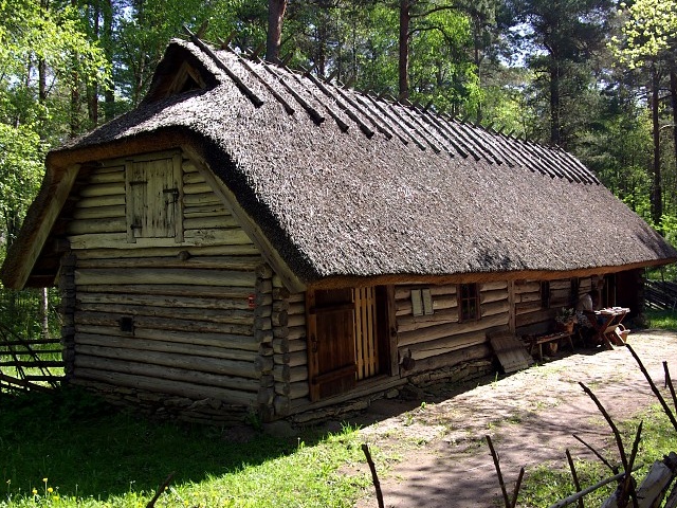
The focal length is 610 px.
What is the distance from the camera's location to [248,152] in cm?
811

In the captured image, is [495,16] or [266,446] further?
[495,16]

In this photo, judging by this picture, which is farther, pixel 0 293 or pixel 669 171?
pixel 669 171

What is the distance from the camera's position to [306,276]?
286 inches

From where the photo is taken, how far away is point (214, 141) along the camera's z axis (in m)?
7.87

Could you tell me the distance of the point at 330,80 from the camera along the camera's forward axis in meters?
12.4

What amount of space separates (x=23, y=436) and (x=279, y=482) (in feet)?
13.7

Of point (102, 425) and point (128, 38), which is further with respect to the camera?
point (128, 38)

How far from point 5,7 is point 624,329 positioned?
672 inches

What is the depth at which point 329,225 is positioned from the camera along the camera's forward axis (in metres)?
8.08

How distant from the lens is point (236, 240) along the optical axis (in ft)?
27.8

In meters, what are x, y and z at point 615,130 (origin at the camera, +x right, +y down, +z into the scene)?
(14.42, -6.42, 31.61)

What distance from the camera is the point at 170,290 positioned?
372 inches

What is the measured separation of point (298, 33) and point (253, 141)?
20347 mm

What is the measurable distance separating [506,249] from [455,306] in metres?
1.45

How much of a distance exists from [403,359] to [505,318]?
366 cm

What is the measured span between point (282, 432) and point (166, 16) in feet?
56.1

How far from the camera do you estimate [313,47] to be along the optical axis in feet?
94.3

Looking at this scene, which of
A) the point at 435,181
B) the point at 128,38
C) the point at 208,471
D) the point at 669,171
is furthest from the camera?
the point at 669,171

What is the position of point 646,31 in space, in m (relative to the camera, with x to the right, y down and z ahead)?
(6.05, -4.37, 11.90)

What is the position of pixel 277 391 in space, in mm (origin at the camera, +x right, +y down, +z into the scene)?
(-823, 1853, 8231)

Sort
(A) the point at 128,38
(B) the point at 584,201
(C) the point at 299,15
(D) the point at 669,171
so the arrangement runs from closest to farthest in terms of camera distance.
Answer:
(B) the point at 584,201 → (A) the point at 128,38 → (C) the point at 299,15 → (D) the point at 669,171

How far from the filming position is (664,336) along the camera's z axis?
53.8 feet
